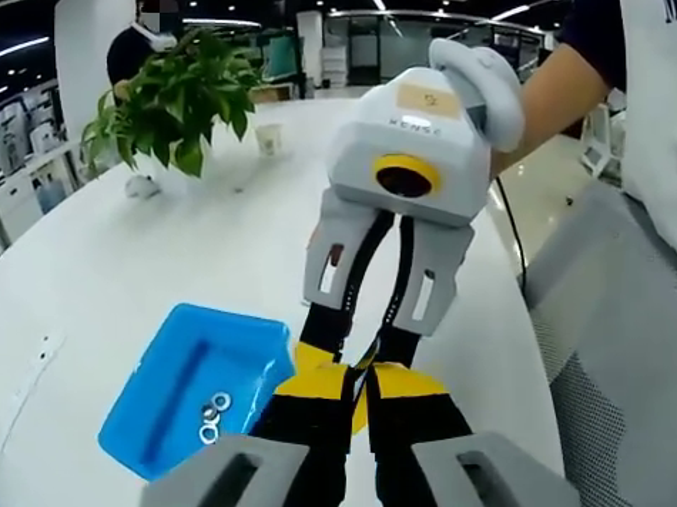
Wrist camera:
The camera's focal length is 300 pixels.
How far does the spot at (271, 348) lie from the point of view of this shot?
260 millimeters

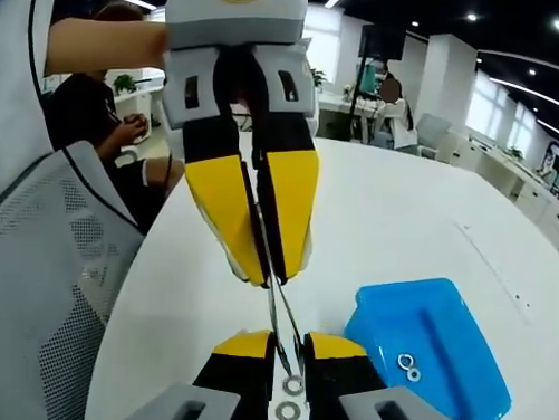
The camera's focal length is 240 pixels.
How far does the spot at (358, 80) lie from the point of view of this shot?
1665 millimeters

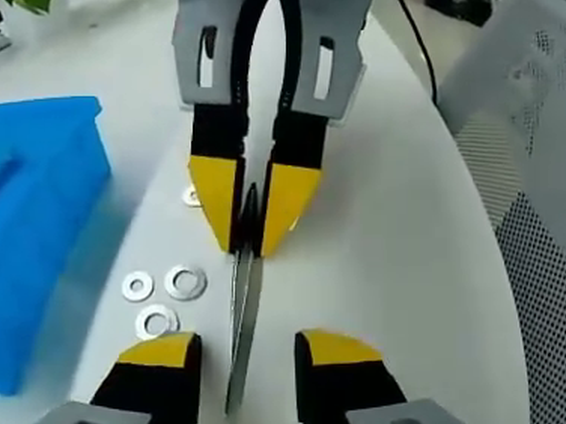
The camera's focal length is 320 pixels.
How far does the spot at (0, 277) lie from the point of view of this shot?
87 millimeters

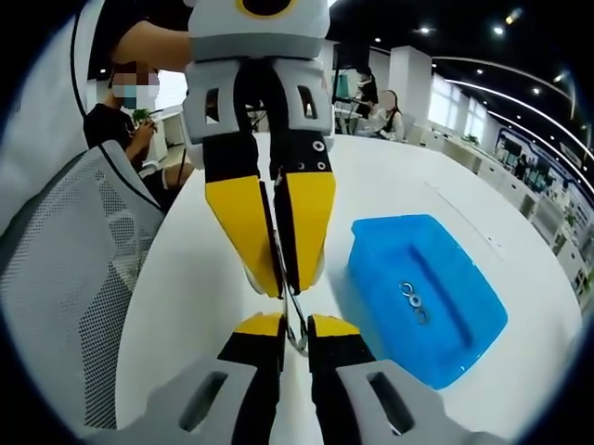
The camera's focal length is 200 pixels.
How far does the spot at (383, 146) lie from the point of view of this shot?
688 millimeters

